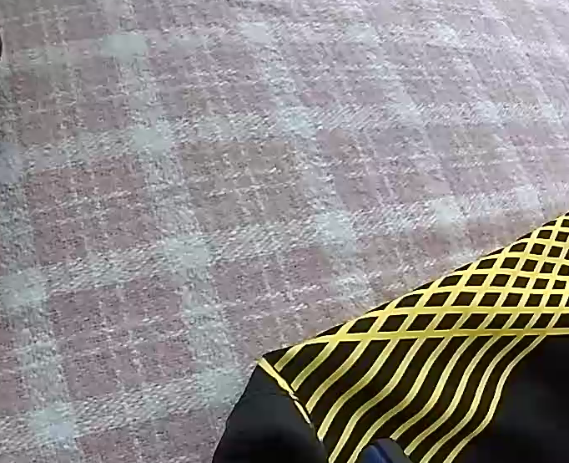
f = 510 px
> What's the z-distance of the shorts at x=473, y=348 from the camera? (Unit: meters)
0.154 meters, roughly.
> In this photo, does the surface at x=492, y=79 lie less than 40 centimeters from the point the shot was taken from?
yep
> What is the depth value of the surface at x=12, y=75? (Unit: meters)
0.144 meters or so.
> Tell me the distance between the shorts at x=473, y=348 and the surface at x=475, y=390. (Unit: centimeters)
I'd say 1.3 centimeters.
